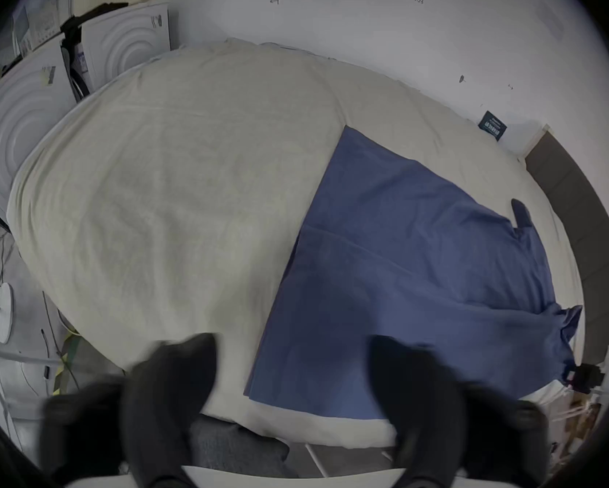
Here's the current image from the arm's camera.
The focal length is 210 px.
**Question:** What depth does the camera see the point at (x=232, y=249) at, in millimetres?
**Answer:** 177 mm

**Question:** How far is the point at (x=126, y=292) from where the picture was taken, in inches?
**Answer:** 5.4 in

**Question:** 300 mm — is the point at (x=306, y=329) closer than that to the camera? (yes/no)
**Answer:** yes

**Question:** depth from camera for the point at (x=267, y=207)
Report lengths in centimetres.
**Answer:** 20.3 cm

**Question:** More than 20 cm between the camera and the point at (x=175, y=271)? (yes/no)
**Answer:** no

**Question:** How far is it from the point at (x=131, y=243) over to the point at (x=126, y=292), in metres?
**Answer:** 0.050 m

